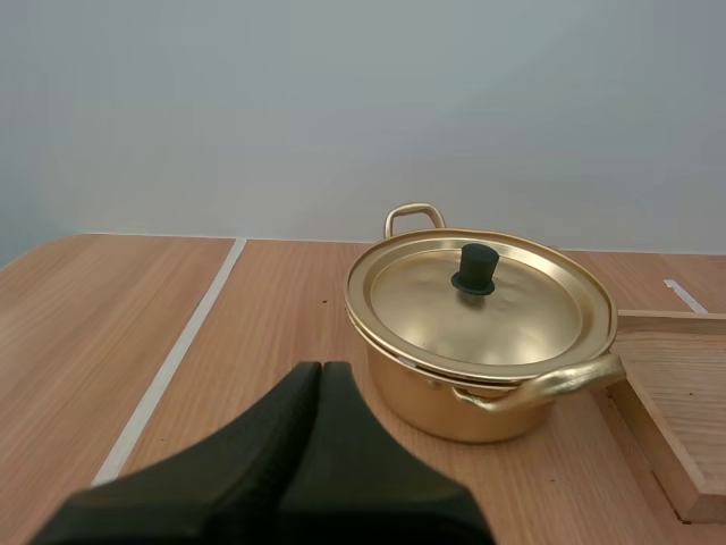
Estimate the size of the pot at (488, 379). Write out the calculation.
Actual span ~ 15.9 cm
Opposite edges: (345, 289), (610, 384)
Span in the image = sqrt((610 - 345)**2 + (384 - 289)**2) = 282 px
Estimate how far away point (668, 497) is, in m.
0.243
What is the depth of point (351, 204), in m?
0.477
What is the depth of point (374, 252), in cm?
32.8
